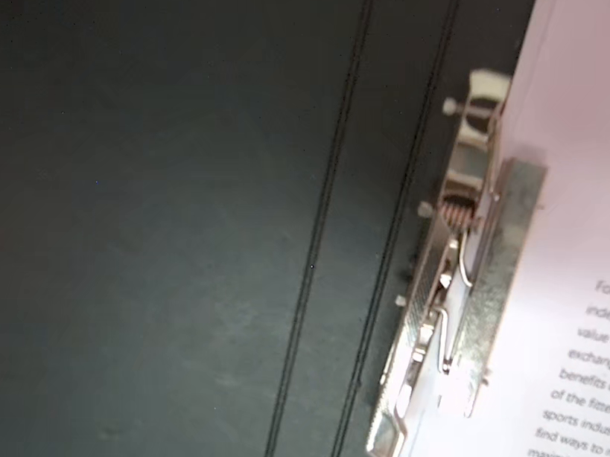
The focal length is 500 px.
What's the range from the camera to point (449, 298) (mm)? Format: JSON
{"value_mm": 135}
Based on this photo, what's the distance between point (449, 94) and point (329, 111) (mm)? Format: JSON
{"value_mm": 30}
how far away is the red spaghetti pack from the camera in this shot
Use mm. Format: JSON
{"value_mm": null}
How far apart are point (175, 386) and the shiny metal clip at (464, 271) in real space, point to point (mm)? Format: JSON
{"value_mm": 92}
